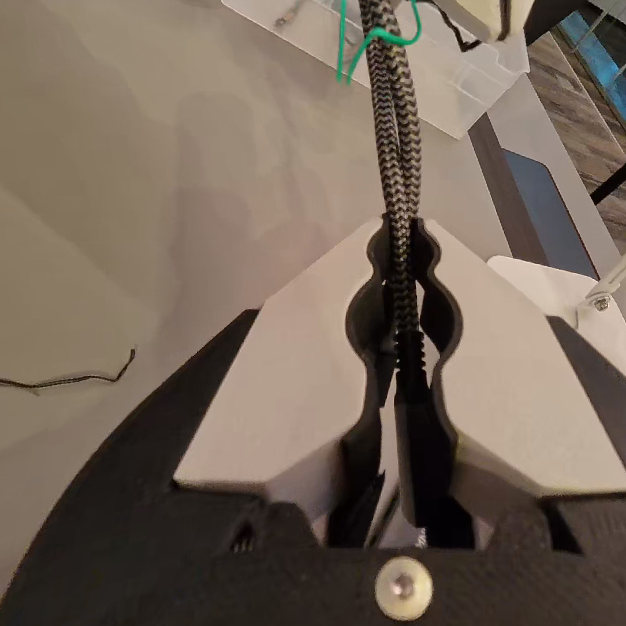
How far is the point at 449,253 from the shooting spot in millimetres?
109

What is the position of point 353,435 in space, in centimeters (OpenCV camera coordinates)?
(0.7, 1.8, 7.3)

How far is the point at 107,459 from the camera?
0.248ft

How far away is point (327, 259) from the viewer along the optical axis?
0.366 feet

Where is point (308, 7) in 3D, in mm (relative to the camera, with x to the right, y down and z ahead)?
(-2, -279, 405)

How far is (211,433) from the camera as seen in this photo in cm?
7.7

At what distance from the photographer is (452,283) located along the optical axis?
0.324 ft

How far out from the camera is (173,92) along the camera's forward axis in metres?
0.350

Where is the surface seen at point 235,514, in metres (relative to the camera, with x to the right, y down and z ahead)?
(-0.009, 0.025, 0.066)

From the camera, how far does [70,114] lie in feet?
1.012

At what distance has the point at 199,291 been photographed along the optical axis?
27.7cm

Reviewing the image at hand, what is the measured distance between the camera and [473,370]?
0.079 meters
